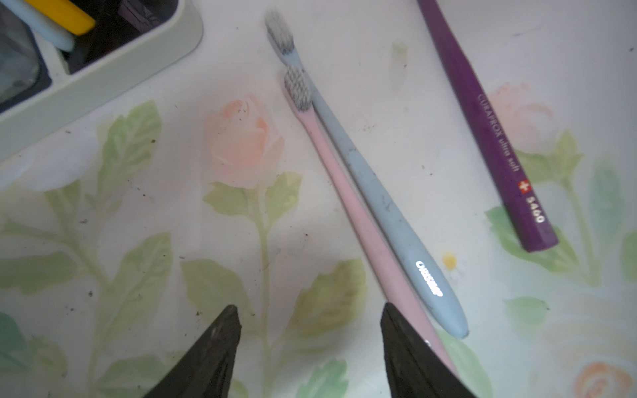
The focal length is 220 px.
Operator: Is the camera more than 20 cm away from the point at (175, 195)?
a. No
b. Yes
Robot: a.
